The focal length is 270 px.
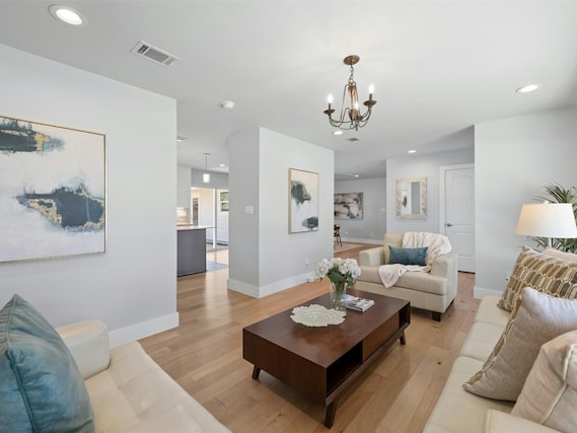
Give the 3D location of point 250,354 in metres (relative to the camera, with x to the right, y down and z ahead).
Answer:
(-0.26, 0.94, 1.81)

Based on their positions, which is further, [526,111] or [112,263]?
[526,111]

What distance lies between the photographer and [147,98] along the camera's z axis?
2569 mm

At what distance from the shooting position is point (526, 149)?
3468 millimetres

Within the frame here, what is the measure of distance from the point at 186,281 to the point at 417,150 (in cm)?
509

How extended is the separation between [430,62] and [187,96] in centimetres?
226

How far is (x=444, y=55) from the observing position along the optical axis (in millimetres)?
2100

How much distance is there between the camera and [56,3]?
1.49m

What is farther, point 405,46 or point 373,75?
point 373,75

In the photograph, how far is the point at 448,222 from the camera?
18.4ft

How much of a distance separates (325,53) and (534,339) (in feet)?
6.73

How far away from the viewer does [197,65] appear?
2165 millimetres

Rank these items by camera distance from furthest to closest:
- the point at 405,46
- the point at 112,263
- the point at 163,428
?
the point at 112,263 > the point at 405,46 > the point at 163,428

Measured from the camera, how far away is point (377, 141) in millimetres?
4632

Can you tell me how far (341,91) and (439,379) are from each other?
2.57 metres

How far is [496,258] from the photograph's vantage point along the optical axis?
3.69 m

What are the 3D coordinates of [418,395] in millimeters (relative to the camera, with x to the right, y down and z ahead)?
(856, 1193, 1811)

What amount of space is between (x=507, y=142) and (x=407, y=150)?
1.96 meters

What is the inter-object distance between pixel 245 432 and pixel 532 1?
2.97 m

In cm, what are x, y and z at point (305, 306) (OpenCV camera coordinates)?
(14, 77, 228)

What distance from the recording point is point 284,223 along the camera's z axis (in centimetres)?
419

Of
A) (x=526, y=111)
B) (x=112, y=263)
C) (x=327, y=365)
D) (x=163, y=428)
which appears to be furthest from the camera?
(x=526, y=111)
